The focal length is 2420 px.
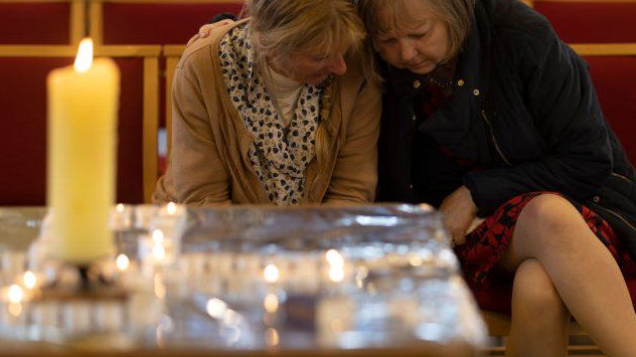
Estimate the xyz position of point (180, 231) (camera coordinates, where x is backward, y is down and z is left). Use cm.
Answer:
(-240, 5, 14)

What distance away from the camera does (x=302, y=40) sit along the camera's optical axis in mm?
3440

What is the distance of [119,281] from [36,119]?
270cm

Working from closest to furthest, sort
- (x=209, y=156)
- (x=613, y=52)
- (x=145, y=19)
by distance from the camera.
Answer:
(x=209, y=156), (x=613, y=52), (x=145, y=19)

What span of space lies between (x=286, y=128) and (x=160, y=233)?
1.59m

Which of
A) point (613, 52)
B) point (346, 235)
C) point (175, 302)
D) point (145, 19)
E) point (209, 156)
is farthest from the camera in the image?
point (145, 19)

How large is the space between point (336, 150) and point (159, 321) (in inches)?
83.4

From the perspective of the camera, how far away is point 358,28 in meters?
3.53

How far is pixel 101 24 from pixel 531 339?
2.66 m

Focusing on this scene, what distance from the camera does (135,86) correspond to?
4764mm

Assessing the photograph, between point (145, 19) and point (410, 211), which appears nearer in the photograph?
point (410, 211)

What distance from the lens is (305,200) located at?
4.00 meters

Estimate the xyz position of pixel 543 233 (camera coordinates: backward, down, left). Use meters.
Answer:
(-3.78, 0.09, -0.35)

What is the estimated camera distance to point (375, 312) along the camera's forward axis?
1894mm

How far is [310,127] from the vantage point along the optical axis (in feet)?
12.9

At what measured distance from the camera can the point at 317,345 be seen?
1.73 meters

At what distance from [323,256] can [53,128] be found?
353 millimetres

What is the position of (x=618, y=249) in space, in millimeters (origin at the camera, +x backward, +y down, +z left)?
(-4068, 120, -506)

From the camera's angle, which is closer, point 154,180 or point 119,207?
point 119,207

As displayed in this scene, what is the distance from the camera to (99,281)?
2044 mm

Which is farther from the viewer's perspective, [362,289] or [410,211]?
[410,211]

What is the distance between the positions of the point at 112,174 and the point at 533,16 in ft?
7.01

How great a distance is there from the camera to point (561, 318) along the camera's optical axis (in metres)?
3.83
